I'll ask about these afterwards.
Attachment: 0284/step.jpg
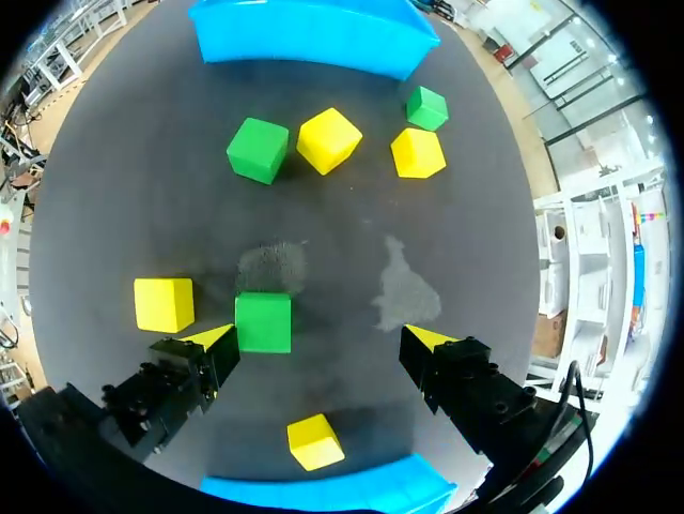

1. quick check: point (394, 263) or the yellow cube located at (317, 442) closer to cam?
The yellow cube located at (317, 442).
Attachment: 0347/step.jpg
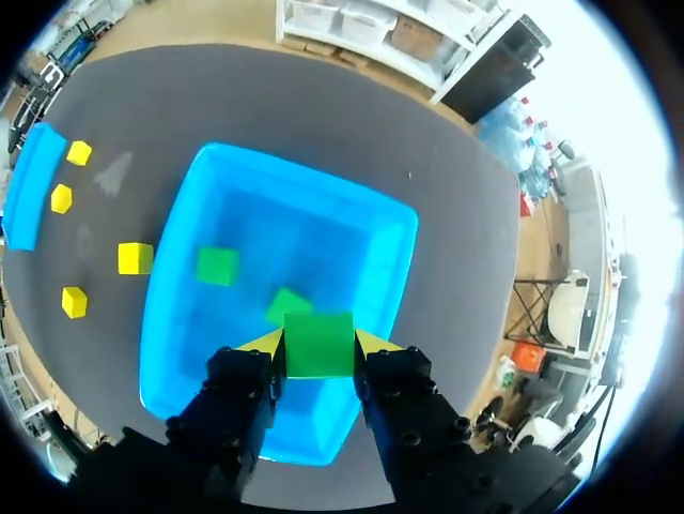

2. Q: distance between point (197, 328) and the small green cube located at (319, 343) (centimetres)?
15.3 centimeters.
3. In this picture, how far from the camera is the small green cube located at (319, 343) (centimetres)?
9.7 centimeters.
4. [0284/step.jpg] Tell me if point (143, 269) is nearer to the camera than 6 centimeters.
Nope.
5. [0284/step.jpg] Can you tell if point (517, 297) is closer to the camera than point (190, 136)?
Nope.
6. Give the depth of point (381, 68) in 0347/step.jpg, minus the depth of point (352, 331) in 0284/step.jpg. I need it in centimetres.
92.0 centimeters.
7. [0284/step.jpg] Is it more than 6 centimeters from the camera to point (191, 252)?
Yep.
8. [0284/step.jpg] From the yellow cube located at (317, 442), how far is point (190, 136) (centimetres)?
23.6 centimeters.
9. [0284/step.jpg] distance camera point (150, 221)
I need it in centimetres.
12.5 centimeters.
